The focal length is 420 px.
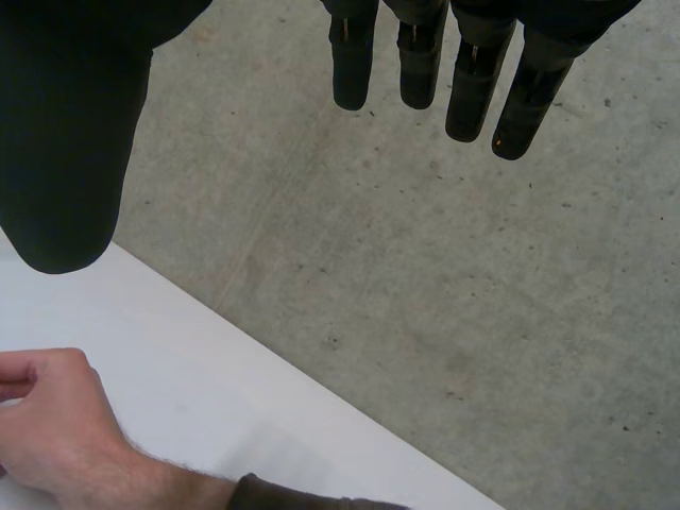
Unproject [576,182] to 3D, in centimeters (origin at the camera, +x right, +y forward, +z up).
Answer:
(35.0, 60.6, 10.1)

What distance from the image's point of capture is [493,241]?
63.7 centimetres

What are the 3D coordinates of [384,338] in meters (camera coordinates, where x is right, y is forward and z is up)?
(0.078, 0.684, -0.142)

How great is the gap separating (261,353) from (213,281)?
15.8 cm

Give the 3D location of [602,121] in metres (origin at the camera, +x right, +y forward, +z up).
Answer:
(0.381, 0.592, 0.186)

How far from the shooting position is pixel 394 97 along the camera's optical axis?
654mm

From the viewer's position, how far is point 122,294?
63.8 centimetres

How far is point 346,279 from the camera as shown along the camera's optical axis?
27.20 inches

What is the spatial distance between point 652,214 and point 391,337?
41.8cm

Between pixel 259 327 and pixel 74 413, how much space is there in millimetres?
463

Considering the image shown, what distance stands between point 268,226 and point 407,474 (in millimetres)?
442

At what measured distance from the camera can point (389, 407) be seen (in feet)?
2.262

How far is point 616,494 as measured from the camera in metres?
0.623

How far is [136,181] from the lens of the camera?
2.515 ft

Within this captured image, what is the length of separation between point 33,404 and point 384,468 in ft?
1.549

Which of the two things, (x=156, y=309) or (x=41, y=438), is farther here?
(x=156, y=309)

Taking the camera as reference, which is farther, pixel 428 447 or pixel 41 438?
pixel 428 447

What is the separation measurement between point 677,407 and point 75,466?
0.742 metres

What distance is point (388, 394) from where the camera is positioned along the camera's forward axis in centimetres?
68.9

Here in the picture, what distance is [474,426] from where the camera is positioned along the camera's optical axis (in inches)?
26.06

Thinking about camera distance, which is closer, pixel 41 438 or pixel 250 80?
pixel 41 438
